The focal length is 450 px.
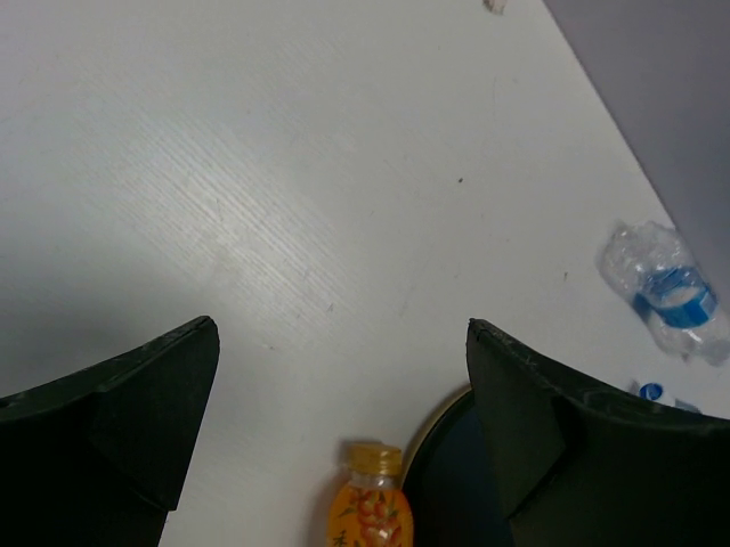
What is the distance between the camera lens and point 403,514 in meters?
0.311

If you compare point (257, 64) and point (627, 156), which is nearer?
point (257, 64)

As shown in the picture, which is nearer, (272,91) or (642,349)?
(272,91)

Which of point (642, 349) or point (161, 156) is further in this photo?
point (642, 349)

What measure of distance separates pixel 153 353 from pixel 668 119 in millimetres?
514

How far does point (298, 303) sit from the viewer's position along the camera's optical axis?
1.060ft

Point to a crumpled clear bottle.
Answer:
(667, 291)

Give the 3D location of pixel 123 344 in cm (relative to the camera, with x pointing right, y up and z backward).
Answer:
(-14.3, -4.1, -27.3)

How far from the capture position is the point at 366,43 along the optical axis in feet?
1.100

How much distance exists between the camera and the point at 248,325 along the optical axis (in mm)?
307

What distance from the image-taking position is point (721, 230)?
500 mm

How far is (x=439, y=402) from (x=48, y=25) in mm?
375

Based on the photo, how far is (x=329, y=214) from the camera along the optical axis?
0.330 m

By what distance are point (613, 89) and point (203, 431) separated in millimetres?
486

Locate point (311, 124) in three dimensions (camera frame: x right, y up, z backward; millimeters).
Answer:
(-32, 110, -320)

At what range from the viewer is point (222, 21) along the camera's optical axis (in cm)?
28.8

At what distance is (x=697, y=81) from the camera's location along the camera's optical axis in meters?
0.393

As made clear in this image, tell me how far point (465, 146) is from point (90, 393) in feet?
1.180
